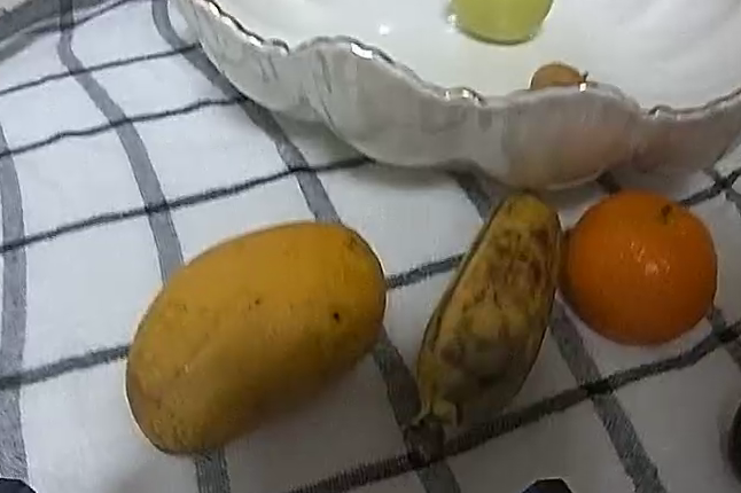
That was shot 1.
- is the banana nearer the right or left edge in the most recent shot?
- Right
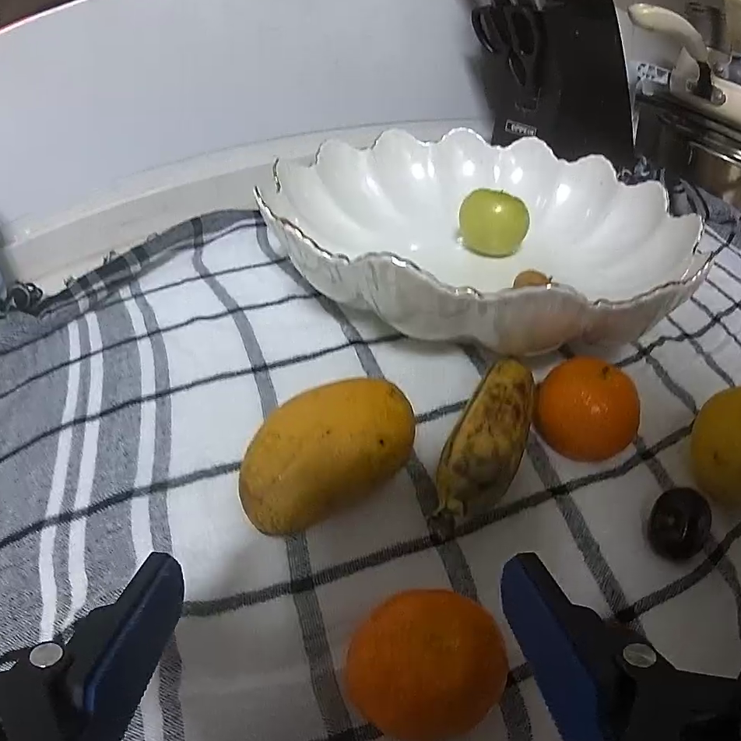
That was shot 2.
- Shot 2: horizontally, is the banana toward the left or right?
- Right
